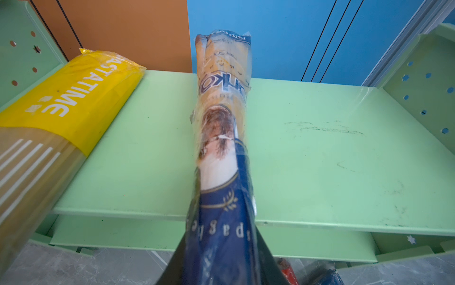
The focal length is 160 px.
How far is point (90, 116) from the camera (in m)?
0.146
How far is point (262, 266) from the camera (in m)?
0.061
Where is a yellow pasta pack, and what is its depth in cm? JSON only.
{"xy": [73, 105], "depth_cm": 14.0}
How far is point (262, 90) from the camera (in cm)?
22.7
